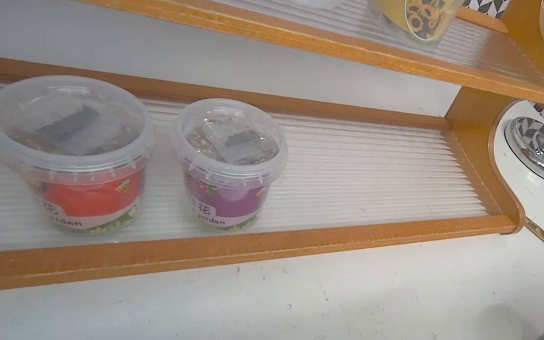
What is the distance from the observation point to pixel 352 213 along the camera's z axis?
343 millimetres

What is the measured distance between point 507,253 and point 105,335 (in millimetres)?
374

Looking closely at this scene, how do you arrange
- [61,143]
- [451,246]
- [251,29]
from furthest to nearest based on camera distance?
[451,246]
[61,143]
[251,29]

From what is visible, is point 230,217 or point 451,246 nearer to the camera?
point 230,217

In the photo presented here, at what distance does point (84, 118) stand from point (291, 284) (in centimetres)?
16.4

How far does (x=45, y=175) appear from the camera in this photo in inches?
9.23

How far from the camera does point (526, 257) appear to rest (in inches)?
13.89

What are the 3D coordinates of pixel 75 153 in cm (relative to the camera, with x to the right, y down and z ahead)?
(-9.6, -0.6, 23.9)

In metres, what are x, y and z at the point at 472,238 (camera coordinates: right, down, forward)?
(0.225, 0.072, 0.359)

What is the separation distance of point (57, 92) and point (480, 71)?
28.3cm

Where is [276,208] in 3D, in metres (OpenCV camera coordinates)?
(0.008, 0.034, 0.333)

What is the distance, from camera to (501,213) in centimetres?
36.8

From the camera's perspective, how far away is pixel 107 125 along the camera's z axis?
25.8 cm

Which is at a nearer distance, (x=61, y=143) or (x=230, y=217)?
(x=61, y=143)

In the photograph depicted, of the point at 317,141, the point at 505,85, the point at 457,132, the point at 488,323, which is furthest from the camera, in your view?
the point at 457,132

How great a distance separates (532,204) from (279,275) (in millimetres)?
381

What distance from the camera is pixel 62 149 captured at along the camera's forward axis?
9.42 inches

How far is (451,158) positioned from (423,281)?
0.652 ft

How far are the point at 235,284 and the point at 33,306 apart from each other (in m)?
0.108

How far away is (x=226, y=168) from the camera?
249mm

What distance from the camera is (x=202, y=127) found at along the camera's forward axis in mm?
274

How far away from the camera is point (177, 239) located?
0.284m
